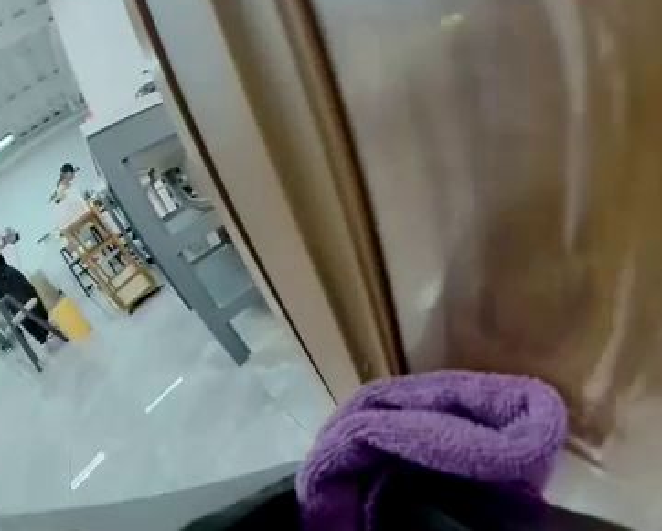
Input: Of the two, the spot at (136, 422) and the spot at (273, 416), which one is farther back?
Output: spot at (136, 422)
Input: Does the spot at (138, 398) lie farther from the camera than the spot at (412, 440)?
Output: yes
Input: Distance of the spot at (432, 440) relative to the spot at (412, 440), in mm? No need to be exact.
Output: 6
Input: Work out how far the spot at (432, 440) is from the camera's viewpoint. (Unit: mm) No need to be exact.
Output: 62
Input: Camera-to-spot at (417, 431) range, in mm? No need to be exact.
Output: 64
Input: What's the 3D distance the spot at (417, 431) to the spot at (138, 398), in mm? No need to be exact.
Output: 1271
Input: distance from camera to the spot at (130, 407), in mm? No need to be exact.
Output: 891
